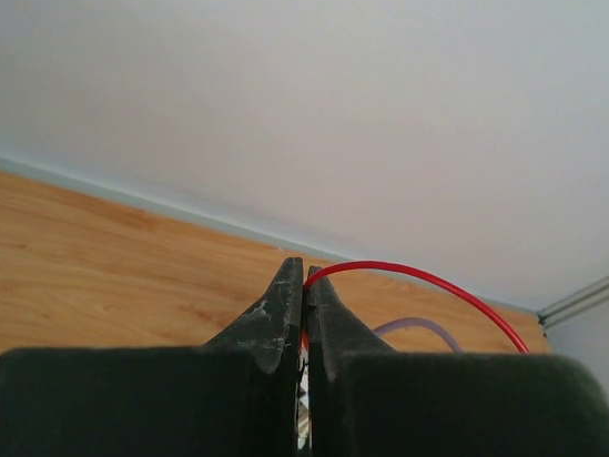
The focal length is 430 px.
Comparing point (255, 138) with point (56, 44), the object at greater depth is point (255, 138).
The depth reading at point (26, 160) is 54 cm.
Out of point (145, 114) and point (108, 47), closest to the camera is point (108, 47).
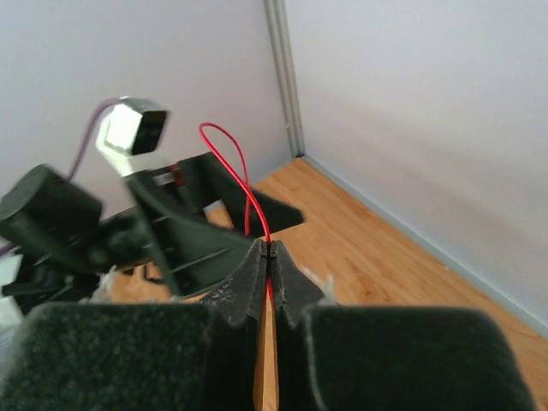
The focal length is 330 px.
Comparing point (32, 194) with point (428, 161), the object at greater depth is point (428, 161).
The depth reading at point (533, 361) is 51 cm.
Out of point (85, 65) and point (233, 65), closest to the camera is point (85, 65).
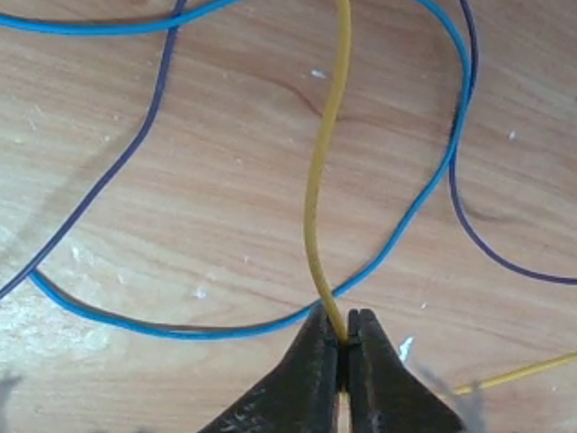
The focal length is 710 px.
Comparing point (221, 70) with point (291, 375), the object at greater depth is point (221, 70).
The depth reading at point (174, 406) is 22 cm.
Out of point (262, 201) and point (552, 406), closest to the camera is point (262, 201).
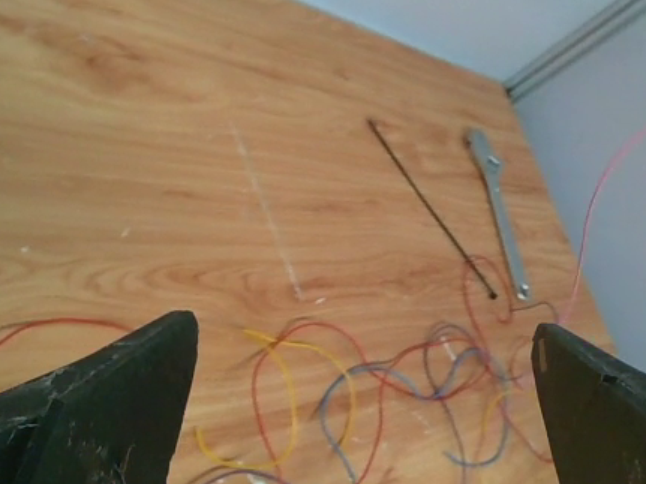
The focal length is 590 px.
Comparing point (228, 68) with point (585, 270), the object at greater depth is point (585, 270).
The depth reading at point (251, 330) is 43 cm.
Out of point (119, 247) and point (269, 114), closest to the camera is point (119, 247).
